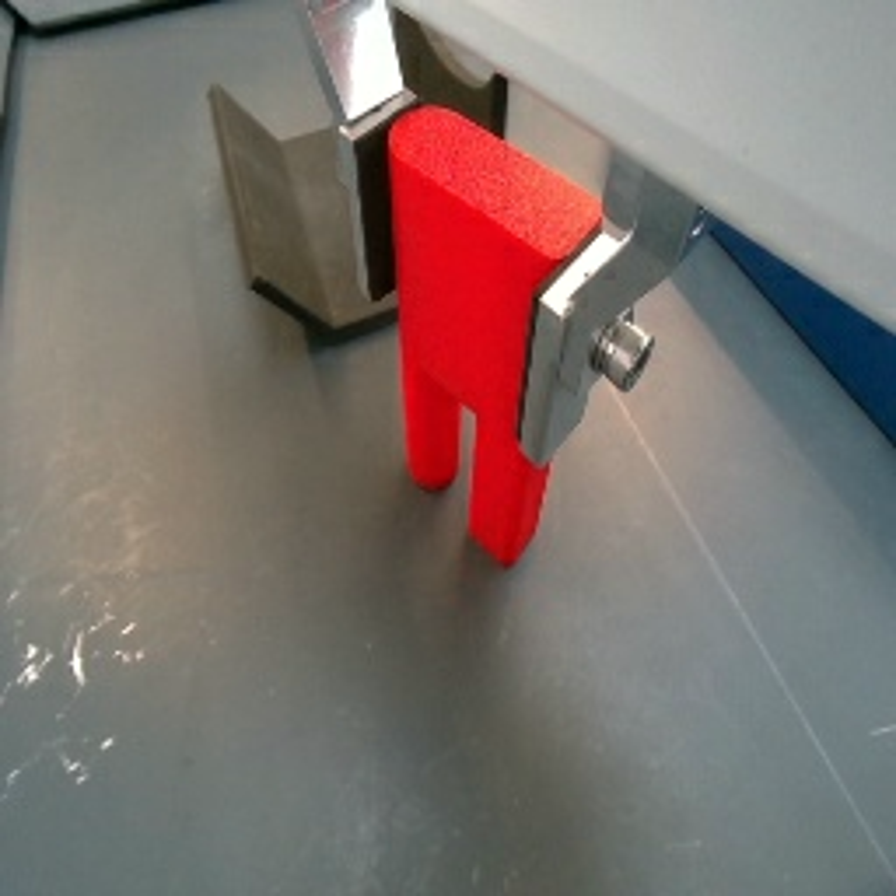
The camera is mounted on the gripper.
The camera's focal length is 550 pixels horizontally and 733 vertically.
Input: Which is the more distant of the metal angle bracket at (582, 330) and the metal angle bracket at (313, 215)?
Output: metal angle bracket at (313, 215)
